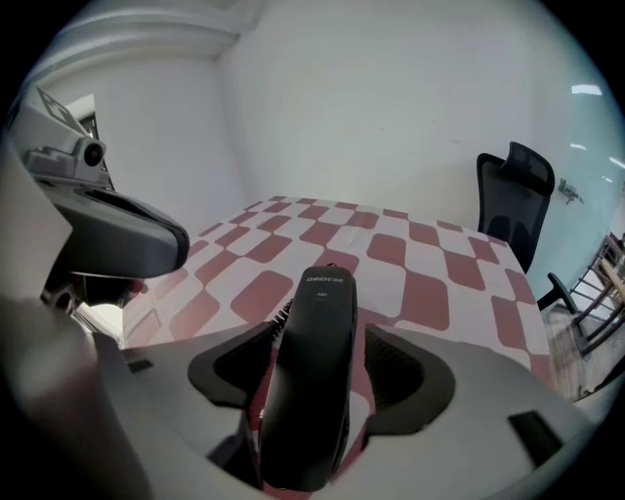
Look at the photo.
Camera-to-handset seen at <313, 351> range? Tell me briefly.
Close to 3.8 in.
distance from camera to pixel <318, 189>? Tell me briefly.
The camera is 40.3 in from pixel <318, 189>.
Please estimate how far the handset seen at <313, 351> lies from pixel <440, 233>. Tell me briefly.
Approximately 13.6 in.
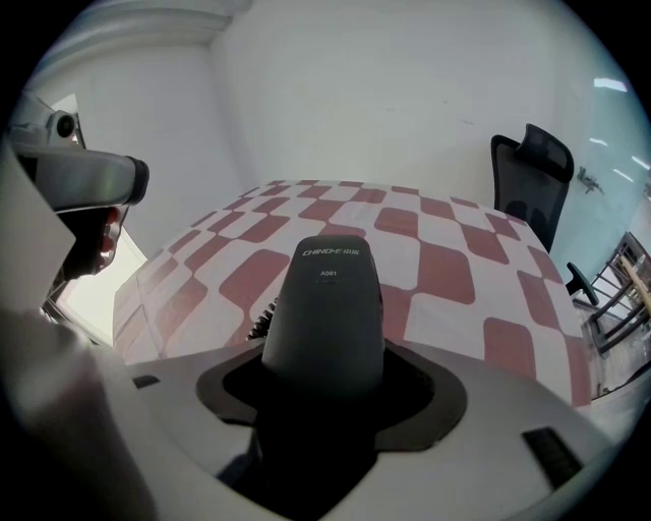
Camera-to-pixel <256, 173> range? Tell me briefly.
Close to 45.0 in.
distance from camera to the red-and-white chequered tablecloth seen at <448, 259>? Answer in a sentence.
The camera is 6.2 in from the red-and-white chequered tablecloth seen at <448, 259>.
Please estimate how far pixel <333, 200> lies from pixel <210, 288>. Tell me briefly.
Approximately 10.4 in.
